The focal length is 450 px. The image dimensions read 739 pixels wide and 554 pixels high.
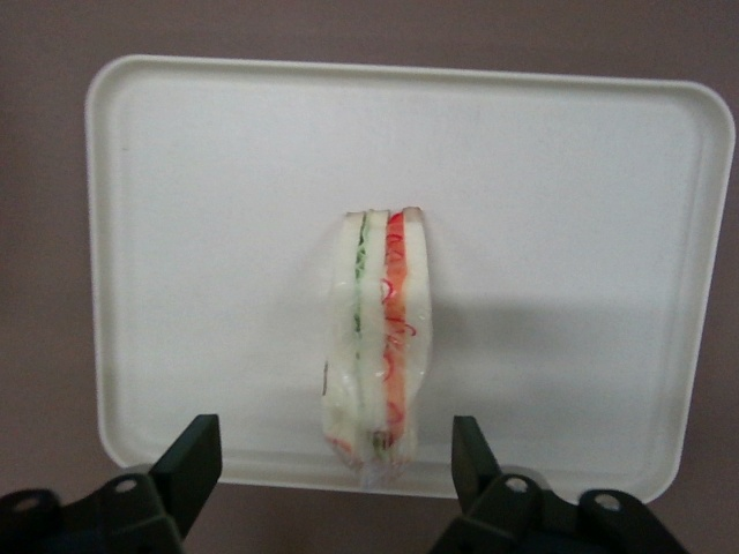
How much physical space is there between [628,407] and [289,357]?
0.724ft

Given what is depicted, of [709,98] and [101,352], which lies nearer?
[709,98]

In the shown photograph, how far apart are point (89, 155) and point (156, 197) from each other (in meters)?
0.047

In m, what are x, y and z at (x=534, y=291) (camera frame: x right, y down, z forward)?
(0.100, 0.005, 0.277)

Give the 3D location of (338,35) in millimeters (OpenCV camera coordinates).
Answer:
(-20, -144, 259)

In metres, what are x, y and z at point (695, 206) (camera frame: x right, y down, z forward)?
(0.193, -0.046, 0.266)

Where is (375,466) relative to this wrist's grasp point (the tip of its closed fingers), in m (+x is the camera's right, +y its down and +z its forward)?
(0.014, 0.032, 0.042)

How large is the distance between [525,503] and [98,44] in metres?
0.318

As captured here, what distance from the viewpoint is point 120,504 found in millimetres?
100

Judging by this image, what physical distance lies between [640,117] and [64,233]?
1.171ft

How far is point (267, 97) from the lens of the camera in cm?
26.3

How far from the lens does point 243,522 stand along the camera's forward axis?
1.012 ft

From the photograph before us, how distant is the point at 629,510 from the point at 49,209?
330 millimetres

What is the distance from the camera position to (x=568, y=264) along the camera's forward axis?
0.897ft

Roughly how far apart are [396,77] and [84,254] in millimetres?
222

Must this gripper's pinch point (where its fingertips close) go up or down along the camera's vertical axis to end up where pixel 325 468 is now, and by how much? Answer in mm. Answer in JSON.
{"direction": "down", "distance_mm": 71}

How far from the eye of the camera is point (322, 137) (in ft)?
0.873

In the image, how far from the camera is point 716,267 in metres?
0.271

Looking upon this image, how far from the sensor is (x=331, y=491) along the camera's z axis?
30.3cm

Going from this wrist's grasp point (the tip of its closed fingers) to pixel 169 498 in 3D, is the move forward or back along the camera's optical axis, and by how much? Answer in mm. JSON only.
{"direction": "back", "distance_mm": 49}

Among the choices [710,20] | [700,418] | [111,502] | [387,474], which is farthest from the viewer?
[700,418]

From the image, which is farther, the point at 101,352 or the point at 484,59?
the point at 101,352

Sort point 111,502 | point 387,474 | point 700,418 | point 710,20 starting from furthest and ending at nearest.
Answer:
point 700,418
point 710,20
point 387,474
point 111,502

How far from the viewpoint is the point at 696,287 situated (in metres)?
0.273

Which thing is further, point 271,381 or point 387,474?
point 271,381

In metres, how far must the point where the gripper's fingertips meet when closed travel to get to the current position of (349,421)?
0.042

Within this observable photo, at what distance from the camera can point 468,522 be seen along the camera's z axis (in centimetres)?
8.8
